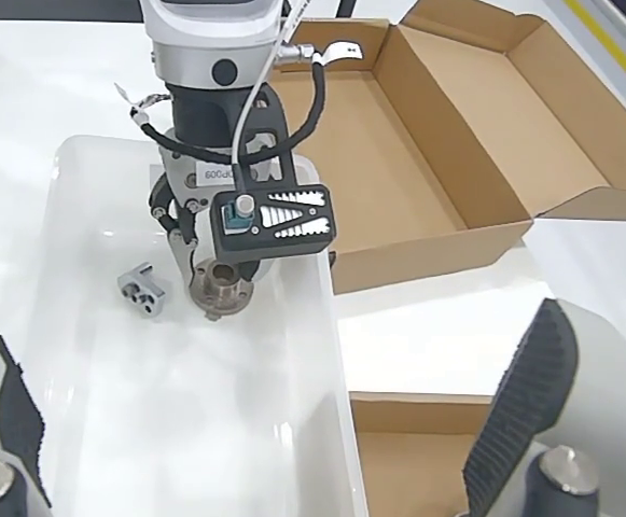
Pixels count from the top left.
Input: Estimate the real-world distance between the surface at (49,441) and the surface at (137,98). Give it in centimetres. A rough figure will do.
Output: 35
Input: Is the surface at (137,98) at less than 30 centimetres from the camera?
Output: nope
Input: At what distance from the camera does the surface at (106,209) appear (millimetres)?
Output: 446
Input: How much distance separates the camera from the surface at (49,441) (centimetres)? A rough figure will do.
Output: 34
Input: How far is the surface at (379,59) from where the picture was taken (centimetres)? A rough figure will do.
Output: 66
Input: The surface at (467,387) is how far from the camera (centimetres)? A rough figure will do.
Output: 44
